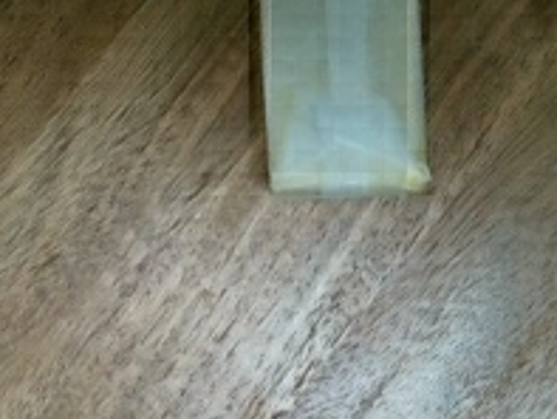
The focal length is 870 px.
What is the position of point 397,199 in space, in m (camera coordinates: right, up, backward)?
(0.027, 0.002, -0.204)

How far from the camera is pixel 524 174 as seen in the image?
0.670ft

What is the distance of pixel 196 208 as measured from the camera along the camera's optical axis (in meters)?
0.205

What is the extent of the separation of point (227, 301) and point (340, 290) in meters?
0.026

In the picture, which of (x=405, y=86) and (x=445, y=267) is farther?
(x=445, y=267)

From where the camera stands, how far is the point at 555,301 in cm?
20.5

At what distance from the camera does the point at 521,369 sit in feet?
0.672

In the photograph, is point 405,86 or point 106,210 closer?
point 405,86

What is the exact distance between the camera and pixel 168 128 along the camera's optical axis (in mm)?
205

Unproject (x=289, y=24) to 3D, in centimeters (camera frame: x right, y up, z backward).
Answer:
(0.2, 3.7, -17.4)

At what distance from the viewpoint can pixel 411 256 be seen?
0.671ft

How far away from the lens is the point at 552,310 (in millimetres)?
205

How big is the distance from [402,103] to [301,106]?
0.020m

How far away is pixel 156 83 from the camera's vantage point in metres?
0.205

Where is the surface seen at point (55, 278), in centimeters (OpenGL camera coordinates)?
(-5.3, -1.7, -20.5)

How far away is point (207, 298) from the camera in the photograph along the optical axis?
0.205 m

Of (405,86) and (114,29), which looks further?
(114,29)

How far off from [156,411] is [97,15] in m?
0.095

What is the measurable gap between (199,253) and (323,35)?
0.061 metres

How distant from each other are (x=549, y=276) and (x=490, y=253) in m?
0.014

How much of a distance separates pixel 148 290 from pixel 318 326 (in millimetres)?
40
